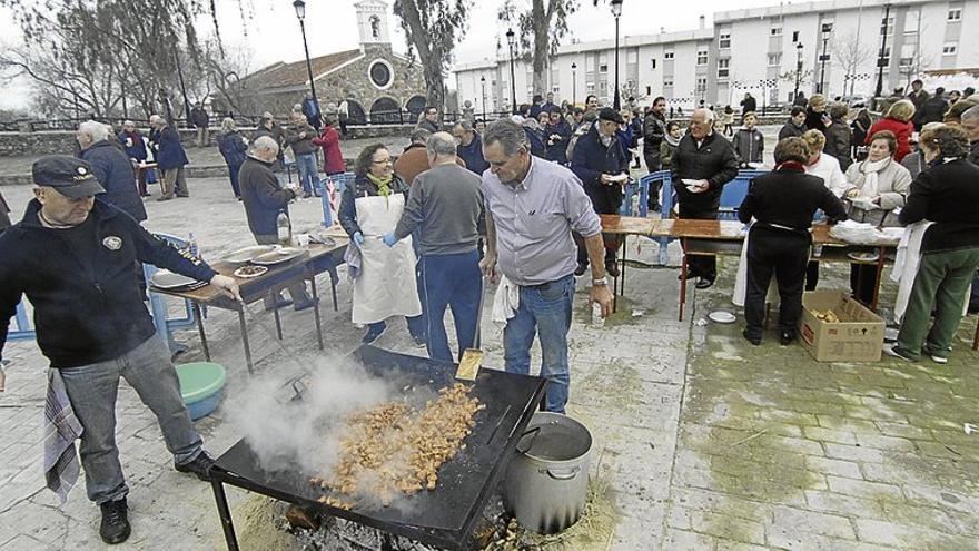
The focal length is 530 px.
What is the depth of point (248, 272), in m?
4.289
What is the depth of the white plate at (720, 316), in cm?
523.8
